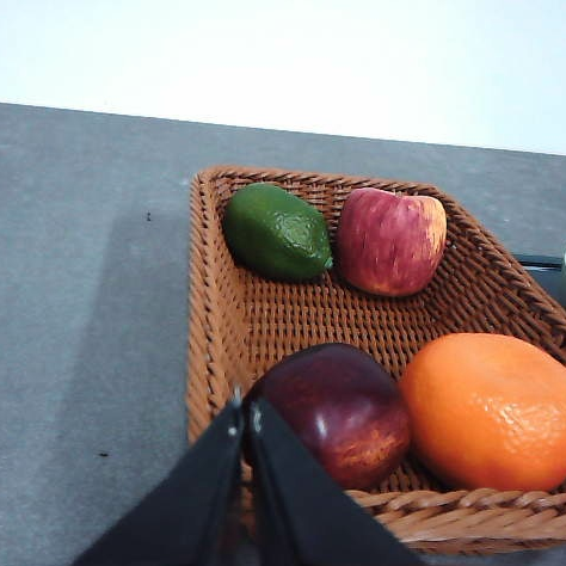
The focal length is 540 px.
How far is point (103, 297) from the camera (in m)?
0.355
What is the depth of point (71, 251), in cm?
39.9
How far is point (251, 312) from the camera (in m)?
0.345
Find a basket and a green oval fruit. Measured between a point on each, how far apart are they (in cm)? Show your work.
Basket: at (248, 319), depth: about 33.5 cm
Green oval fruit: at (277, 235), depth: about 34.8 cm
Gap in the image plane: about 5.6 cm
Depth gap = 34.8 - 33.5 = 1.3 cm
Distance = sqrt(gap in the image plane^2 + depth gap^2) = sqrt(5.6^2 + 1.3^2) = 5.7 cm
